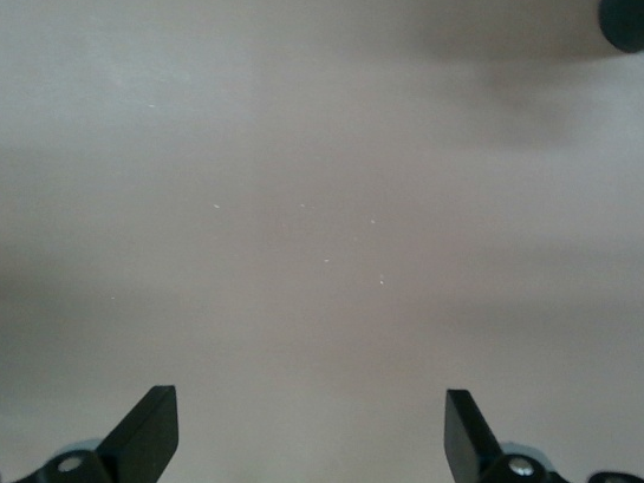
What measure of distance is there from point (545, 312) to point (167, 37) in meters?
0.590

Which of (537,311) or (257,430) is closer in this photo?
(537,311)

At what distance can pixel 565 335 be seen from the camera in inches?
23.48

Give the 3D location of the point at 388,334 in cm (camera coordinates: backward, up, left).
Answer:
(-61.5, -12.6, -9.0)

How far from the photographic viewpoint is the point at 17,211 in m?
0.614

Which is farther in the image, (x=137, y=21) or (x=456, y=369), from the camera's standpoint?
(x=456, y=369)

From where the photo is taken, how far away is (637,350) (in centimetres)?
59.3

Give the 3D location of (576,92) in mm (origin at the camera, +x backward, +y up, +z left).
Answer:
(-527, 179, -305)

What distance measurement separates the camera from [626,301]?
22.82 inches

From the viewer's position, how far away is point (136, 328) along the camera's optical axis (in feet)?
2.100

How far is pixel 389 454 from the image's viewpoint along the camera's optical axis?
2.151ft

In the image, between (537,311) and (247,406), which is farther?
(247,406)

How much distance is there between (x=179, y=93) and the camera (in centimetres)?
56.4

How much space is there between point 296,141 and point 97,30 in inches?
10.65

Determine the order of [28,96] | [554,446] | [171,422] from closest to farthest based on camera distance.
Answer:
[171,422] → [28,96] → [554,446]

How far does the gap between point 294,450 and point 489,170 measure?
1.559ft

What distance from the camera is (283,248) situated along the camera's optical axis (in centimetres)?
59.8

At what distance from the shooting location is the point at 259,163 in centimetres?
57.6

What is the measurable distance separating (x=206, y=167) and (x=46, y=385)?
1.306ft

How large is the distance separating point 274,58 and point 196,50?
0.094m

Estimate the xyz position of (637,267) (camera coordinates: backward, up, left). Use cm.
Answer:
(-56.9, -3.4, -40.9)

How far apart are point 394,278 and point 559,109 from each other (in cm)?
29.0

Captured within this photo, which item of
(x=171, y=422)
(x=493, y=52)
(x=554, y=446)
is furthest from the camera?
(x=554, y=446)
